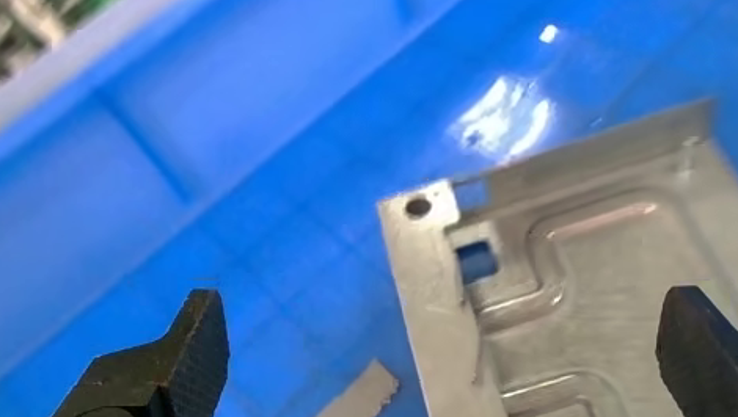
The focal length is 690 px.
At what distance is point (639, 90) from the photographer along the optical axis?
0.279 m

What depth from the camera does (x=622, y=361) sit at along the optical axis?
19.8 cm

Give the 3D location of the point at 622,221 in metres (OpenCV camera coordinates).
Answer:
(0.084, 0.005, 0.224)

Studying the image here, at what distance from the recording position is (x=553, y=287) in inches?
8.55

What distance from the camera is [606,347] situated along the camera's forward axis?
0.662ft

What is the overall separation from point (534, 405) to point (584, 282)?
4.4cm

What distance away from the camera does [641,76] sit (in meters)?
0.283

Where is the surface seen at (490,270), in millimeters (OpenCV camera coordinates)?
(41, 21, 225)

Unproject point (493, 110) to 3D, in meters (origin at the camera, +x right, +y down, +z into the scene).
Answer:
(0.054, -0.042, 0.297)

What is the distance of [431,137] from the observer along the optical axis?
0.299 metres

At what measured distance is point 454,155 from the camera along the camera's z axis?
289mm

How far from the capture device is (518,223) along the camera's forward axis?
231mm

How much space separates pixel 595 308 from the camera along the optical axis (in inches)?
8.27
